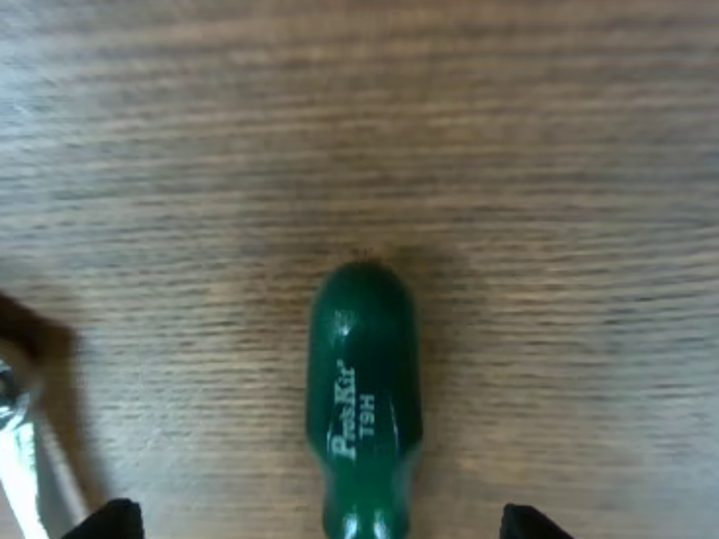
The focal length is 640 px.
Give me the range from the camera to the surface at x=59, y=24. (in mm)
95
distance from camera to the surface at x=467, y=20? (in mm)
92
Check whether the distance from the camera to the surface at x=431, y=324 exceeds 260 mm.
No
Could you estimate how far the surface at x=377, y=193 is from the camera? (in mm)
102
Between the surface at x=467, y=20 and the surface at x=59, y=24, what's the distance? (in mm)
60
